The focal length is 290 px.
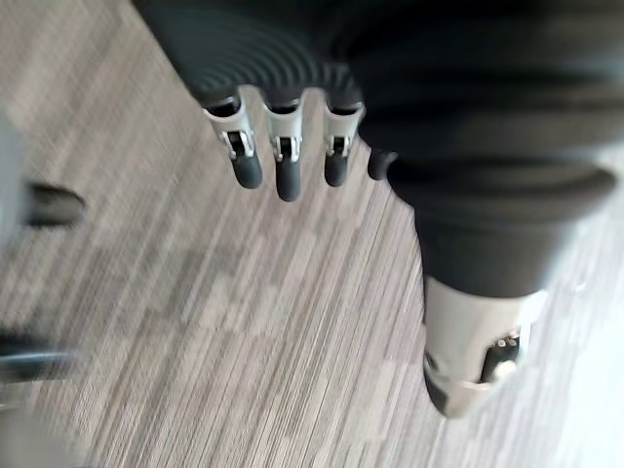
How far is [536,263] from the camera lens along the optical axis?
0.194 ft

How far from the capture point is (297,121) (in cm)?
15.2

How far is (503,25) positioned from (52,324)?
2.114ft

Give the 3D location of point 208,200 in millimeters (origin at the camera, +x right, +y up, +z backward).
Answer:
(-216, 79, -563)

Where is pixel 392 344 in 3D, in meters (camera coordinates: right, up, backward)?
(0.200, -0.288, -0.826)

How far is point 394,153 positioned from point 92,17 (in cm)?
64.1

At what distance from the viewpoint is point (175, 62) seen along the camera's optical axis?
82 mm

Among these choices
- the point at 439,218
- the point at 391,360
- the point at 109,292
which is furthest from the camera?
the point at 391,360

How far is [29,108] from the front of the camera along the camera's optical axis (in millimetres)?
433

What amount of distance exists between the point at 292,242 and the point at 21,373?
19.39 inches

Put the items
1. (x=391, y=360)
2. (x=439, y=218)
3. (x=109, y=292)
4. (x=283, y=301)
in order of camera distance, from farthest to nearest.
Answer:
(x=391, y=360), (x=283, y=301), (x=109, y=292), (x=439, y=218)

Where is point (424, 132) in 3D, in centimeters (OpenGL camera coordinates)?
(1.9, 2.1, -5.5)

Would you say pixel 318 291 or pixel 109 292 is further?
pixel 318 291

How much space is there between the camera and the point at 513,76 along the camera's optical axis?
1.80 inches

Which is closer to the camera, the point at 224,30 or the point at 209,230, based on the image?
the point at 224,30

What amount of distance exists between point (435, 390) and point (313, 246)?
1.922 feet

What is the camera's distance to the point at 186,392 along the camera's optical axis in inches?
22.37

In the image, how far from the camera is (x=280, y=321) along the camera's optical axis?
0.653 meters

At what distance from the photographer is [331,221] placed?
0.700m

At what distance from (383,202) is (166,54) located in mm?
727

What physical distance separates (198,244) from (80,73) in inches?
12.58

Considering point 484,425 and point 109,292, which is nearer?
point 109,292

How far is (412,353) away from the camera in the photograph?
2.857 feet
